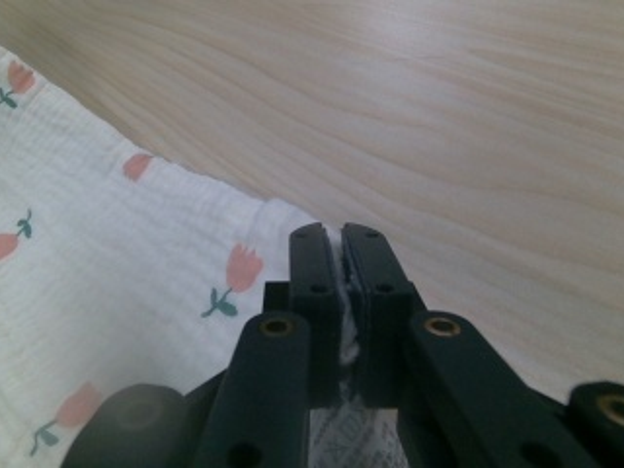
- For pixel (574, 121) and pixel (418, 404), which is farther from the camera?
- It's pixel (574, 121).
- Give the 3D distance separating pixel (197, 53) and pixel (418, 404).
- Roughly 0.225 metres.
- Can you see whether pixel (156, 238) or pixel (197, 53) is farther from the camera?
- Pixel (197, 53) sits farther back.
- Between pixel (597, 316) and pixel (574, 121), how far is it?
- About 0.074 metres apart.
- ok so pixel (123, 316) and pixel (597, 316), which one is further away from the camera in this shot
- Pixel (123, 316).
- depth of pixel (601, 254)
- The depth is 0.132 metres.
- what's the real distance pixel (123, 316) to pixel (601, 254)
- I'd say 0.163 metres.
